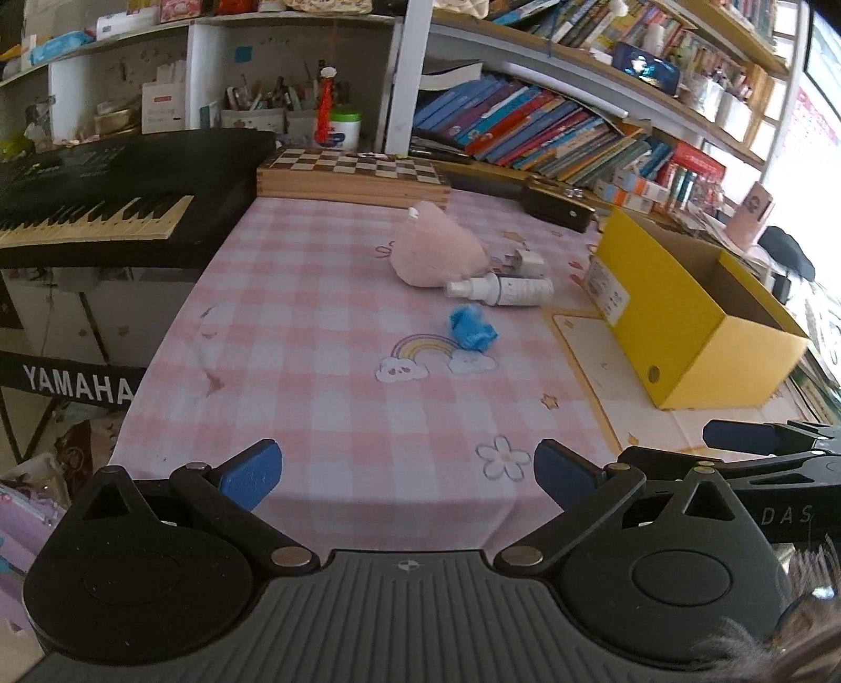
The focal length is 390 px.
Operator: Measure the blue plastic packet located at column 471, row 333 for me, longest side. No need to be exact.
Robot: 2 in
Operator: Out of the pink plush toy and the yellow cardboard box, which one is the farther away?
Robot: the pink plush toy
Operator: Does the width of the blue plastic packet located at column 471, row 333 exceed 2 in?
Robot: no
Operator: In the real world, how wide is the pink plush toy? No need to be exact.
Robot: 3 in
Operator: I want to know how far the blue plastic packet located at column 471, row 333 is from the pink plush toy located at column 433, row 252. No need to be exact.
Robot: 4 in
